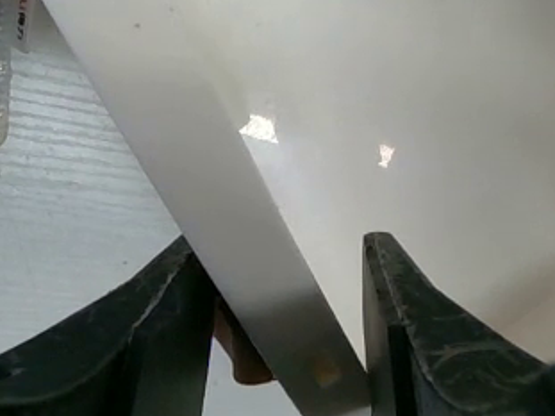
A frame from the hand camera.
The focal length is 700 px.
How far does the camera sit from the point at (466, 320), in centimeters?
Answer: Its depth is about 9.4 centimeters.
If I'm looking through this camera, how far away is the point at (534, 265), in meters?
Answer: Looks like 0.234 meters.
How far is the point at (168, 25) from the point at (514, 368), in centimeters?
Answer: That's roughly 5.8 centimeters.
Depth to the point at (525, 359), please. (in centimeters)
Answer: Depth: 8.0 centimeters.
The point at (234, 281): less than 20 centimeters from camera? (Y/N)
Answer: Y.
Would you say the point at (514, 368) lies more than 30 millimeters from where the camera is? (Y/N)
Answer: Y.
